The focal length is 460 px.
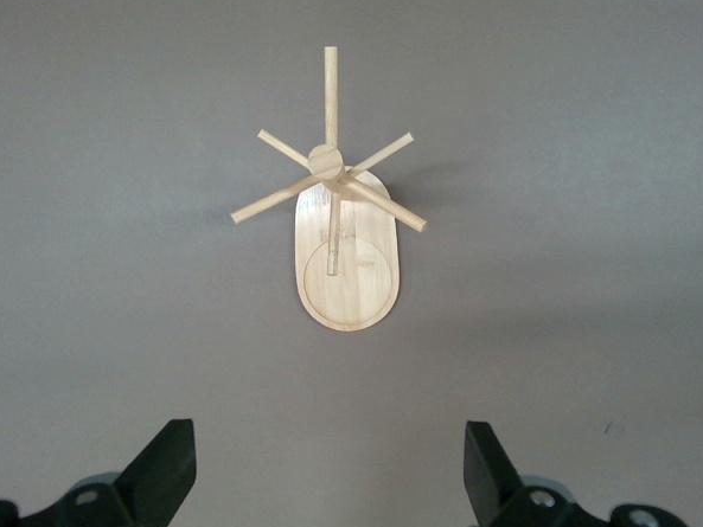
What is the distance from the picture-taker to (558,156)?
0.606 metres

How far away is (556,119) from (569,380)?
0.358m

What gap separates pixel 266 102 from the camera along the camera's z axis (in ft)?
1.999

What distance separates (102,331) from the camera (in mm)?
642

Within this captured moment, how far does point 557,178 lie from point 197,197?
19.02 inches

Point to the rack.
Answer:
[346,240]

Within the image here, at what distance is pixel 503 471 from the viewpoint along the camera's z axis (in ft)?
0.380

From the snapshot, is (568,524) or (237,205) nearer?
(568,524)

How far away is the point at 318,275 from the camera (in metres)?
0.618

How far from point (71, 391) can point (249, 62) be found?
52.1 centimetres

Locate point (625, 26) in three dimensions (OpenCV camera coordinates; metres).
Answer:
(0.353, -0.306, 0.590)

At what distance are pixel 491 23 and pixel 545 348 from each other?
43.9 cm

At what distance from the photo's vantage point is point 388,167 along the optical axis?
2.013ft

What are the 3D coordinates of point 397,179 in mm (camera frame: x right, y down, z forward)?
(62, -112, 615)

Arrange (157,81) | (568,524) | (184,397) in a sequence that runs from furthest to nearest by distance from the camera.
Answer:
(184,397)
(157,81)
(568,524)

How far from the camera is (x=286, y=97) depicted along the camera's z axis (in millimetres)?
608

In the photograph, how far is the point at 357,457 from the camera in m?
0.650
